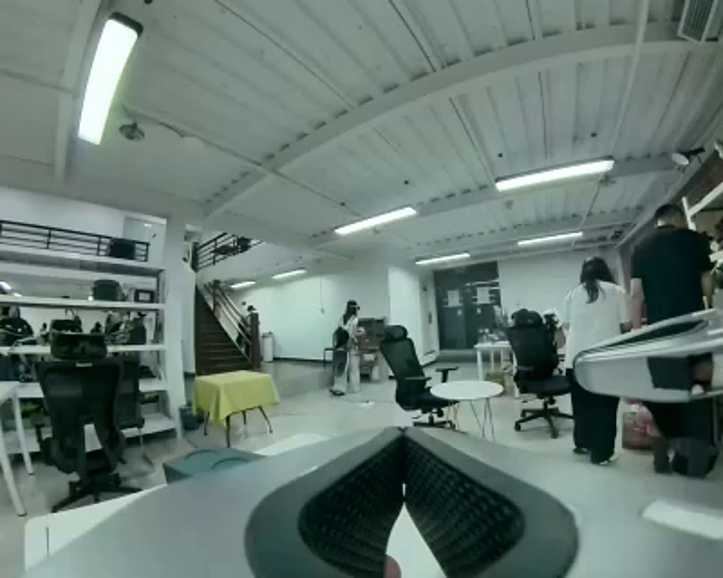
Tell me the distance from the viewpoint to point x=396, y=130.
Depth: 237 cm.

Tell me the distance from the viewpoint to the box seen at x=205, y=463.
Depth: 51 cm.

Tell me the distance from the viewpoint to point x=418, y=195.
Depth: 369 cm.

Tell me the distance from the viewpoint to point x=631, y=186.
Depth: 289 cm.

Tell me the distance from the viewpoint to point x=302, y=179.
Depth: 323 cm.

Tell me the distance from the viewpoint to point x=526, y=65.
Depth: 126 cm.

